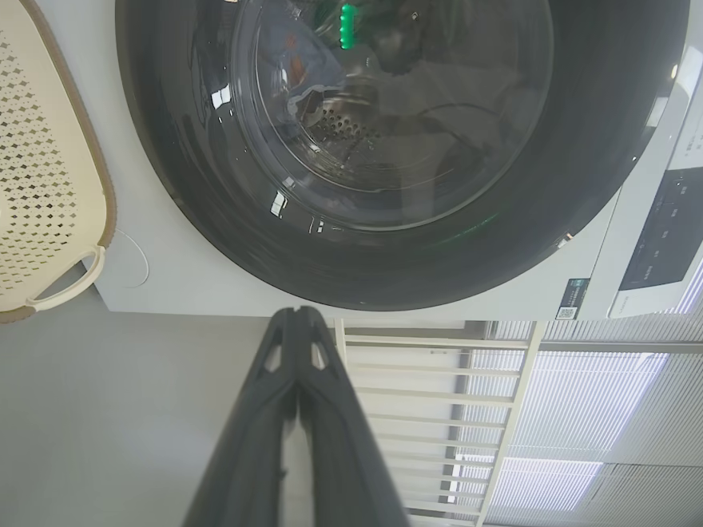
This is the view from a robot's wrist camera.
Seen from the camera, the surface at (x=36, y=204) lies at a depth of 15.9 inches.
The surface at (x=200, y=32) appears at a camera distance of 12.3 inches.
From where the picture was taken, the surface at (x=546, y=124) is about 14.1 inches away.
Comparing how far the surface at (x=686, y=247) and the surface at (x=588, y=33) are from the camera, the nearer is the surface at (x=588, y=33).
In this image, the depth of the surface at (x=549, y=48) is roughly 13.0 inches.
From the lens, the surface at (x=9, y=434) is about 16.3 inches away.
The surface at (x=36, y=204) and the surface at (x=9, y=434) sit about 10.8 inches from each other.
